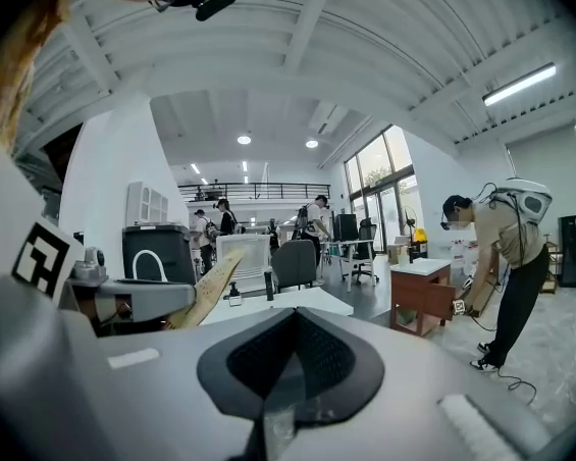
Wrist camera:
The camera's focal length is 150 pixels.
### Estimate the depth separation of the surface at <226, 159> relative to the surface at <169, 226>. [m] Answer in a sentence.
It's 4.80 metres farther away.

